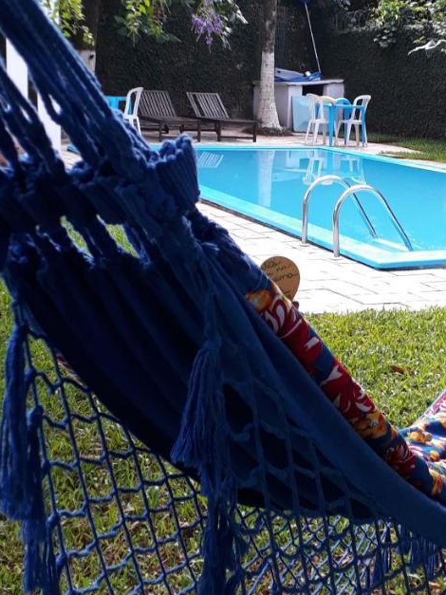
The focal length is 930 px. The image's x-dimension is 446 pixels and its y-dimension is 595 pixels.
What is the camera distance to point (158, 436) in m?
1.01

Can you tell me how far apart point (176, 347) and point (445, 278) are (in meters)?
3.65

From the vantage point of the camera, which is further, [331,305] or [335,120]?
[335,120]

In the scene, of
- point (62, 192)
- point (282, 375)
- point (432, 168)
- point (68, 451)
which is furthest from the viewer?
point (432, 168)

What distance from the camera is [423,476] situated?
1.06 metres

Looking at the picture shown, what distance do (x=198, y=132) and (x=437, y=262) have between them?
6585 mm

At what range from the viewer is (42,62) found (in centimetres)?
70

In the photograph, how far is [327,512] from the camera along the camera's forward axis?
1.05 m

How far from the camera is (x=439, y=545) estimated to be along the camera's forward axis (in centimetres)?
112

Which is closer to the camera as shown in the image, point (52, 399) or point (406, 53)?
point (52, 399)

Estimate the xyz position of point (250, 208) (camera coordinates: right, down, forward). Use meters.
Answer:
(0.18, -0.61, 6.28)

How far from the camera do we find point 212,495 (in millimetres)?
871

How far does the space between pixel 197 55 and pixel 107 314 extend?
11.9 m

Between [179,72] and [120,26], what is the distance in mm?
1220

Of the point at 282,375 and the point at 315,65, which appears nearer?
the point at 282,375

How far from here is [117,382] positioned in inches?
36.0

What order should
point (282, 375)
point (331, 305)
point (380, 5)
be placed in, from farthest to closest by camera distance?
point (380, 5) > point (331, 305) > point (282, 375)

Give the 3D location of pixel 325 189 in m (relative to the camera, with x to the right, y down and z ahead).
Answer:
(0.92, -0.98, 8.32)

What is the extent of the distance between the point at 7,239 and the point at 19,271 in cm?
3

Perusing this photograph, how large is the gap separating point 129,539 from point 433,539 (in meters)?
0.36

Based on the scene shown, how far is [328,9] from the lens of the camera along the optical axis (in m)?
12.9

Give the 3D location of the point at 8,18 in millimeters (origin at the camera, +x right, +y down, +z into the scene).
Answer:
(-155, -202, 673)

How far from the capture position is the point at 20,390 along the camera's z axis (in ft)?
2.75
